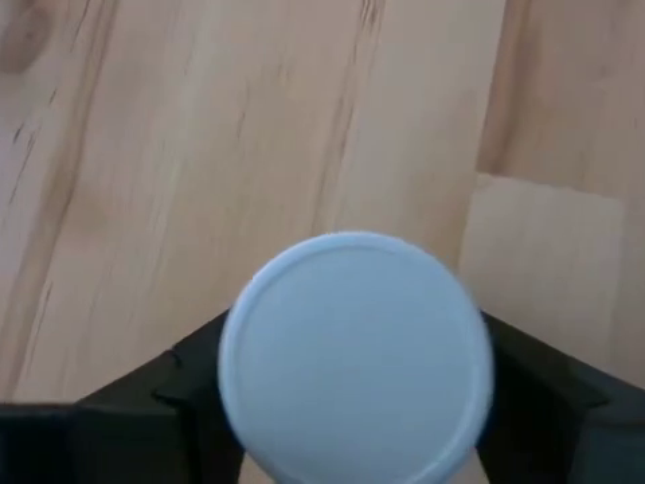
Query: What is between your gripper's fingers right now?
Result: Something with a round, pale top
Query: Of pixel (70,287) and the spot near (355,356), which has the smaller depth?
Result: the spot near (355,356)
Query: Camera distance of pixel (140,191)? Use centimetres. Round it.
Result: 14 centimeters
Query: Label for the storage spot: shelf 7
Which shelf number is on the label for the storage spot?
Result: Shelf 7
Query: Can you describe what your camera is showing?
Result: A round, pale bluish-white object sits between dark gripper fingers, above a light wooden surface.
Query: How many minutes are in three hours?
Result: 180 minutes
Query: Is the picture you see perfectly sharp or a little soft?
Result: A little soft
